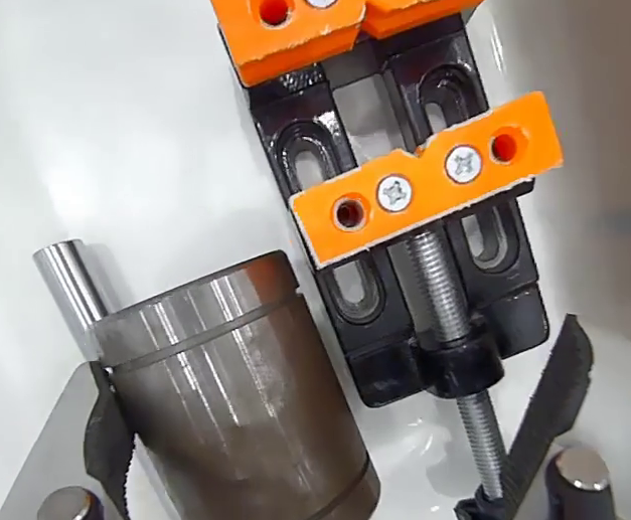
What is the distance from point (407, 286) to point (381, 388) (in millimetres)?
31

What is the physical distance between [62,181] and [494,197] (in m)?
0.124

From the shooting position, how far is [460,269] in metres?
0.128

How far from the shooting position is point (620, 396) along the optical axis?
0.080 m

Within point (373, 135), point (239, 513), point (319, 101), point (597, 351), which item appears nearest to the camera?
point (597, 351)

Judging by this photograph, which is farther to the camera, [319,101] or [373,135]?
[373,135]

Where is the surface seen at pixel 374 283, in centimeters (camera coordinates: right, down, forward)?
(1.5, 0.6, 13.5)

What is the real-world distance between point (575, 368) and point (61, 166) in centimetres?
14.9

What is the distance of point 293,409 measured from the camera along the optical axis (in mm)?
114

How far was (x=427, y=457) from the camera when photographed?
0.154 m

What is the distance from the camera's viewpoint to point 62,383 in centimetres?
15.5

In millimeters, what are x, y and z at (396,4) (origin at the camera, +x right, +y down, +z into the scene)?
(16, -51, 105)

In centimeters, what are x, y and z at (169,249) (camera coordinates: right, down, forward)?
(-4.5, -0.3, 15.4)

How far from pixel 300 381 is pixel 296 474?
0.022 m

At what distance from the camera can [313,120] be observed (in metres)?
0.132

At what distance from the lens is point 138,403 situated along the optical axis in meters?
0.110

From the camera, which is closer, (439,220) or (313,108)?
(439,220)

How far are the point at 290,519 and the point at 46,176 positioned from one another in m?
0.121

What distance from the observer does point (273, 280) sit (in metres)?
0.116

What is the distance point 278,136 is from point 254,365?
0.060 m

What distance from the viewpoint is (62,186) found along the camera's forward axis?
6.07 inches

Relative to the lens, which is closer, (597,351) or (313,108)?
(597,351)

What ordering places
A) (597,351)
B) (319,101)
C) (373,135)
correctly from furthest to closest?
(373,135), (319,101), (597,351)
